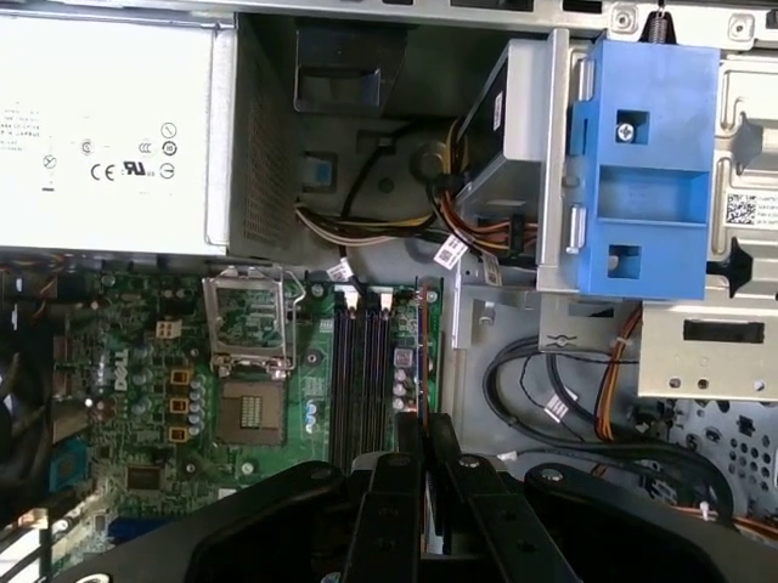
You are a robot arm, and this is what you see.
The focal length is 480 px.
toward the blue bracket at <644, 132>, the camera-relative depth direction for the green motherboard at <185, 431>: closer
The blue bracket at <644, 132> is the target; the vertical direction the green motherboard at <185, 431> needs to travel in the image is up.
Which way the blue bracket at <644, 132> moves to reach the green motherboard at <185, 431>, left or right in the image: left.
